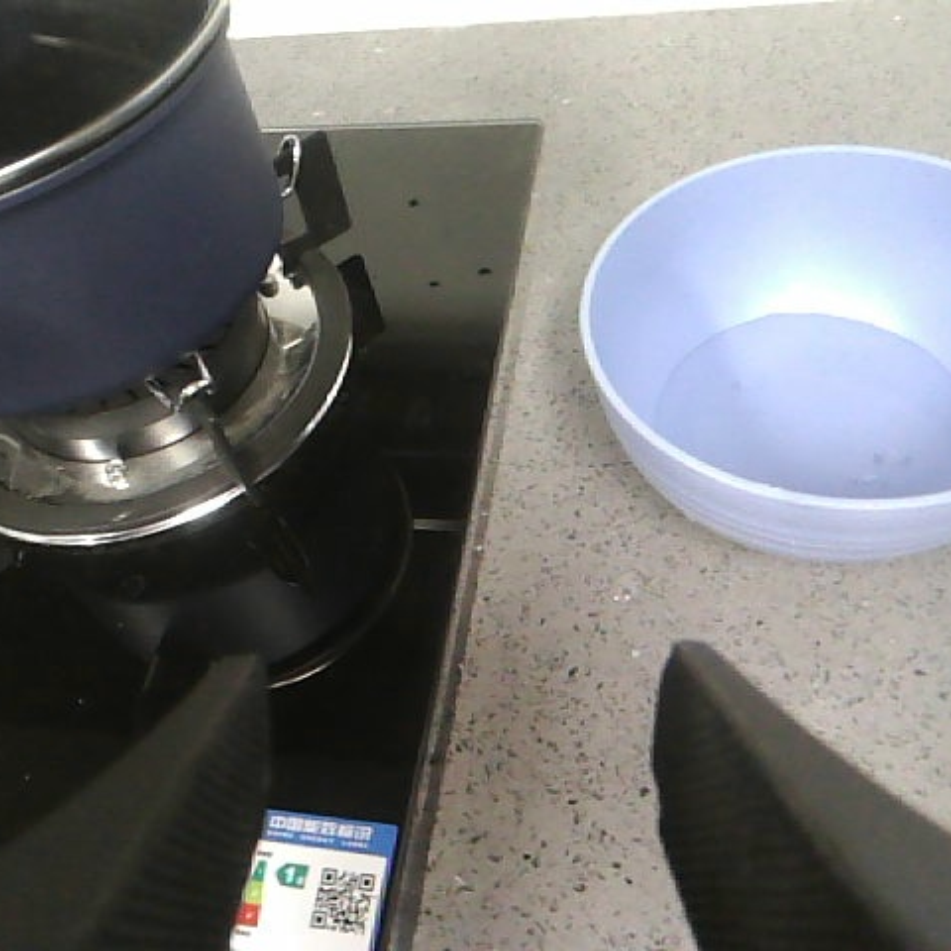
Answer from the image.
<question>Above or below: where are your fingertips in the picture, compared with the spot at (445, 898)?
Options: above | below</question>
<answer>above</answer>
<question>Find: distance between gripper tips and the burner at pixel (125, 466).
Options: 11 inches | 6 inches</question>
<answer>11 inches</answer>
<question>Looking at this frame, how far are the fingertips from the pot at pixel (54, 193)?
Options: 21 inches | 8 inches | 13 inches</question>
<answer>8 inches</answer>
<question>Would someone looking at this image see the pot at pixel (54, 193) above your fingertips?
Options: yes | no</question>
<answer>yes</answer>
